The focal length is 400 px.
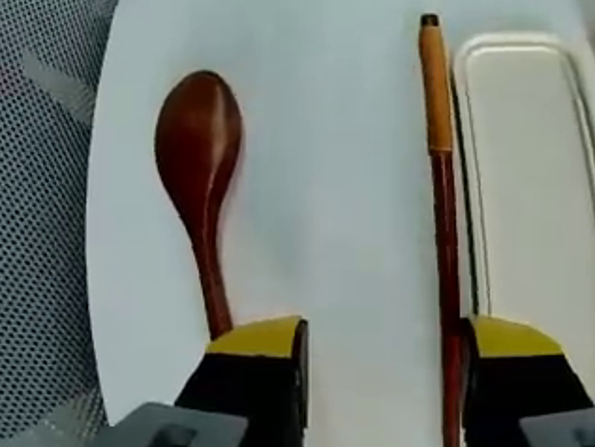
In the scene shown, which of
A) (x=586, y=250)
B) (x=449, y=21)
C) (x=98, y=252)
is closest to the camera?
(x=586, y=250)

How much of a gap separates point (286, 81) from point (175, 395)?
0.139 m

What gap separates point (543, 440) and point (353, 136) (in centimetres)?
12.1

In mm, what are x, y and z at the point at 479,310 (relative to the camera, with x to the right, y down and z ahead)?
(61, 32, 125)

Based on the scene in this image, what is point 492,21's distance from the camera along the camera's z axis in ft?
0.459

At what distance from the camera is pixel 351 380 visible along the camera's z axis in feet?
0.437

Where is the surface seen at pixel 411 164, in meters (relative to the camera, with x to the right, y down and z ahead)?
(0.042, -0.021, 0.140)

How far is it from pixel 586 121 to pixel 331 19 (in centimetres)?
11.9

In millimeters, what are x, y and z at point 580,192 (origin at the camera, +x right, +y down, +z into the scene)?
(104, -7, 120)

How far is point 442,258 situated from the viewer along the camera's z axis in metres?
0.130

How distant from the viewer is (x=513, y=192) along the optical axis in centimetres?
12.7

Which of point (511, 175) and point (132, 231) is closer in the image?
point (511, 175)

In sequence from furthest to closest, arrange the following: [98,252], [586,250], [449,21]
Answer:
[98,252] > [449,21] > [586,250]

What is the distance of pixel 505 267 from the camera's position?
124mm

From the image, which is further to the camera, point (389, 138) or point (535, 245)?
point (389, 138)

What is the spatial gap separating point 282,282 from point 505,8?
0.495 feet

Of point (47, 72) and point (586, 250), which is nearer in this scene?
point (586, 250)

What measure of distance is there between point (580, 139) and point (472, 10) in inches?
2.96

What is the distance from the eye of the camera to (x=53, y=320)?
172 mm

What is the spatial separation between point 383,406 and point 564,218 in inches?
3.70

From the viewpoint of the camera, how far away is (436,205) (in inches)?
5.27

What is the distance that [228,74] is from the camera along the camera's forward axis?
0.544 ft

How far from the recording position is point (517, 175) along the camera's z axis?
0.128m
